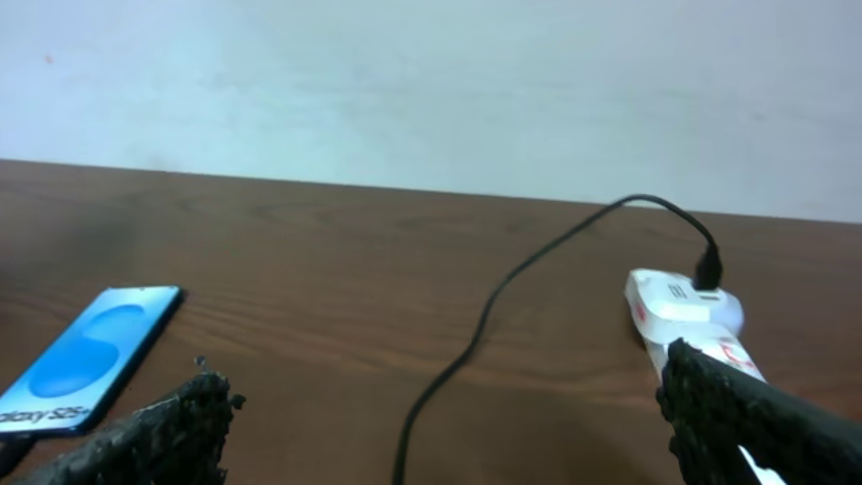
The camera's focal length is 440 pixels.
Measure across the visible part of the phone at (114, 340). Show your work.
True size ≈ 15.0 cm
Edges: (26, 432), (169, 285)
Apparent size = sqrt((169 - 26)^2 + (432 - 285)^2) = 205 px
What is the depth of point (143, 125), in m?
0.664
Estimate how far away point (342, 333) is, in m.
0.368
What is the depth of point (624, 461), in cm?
26.9
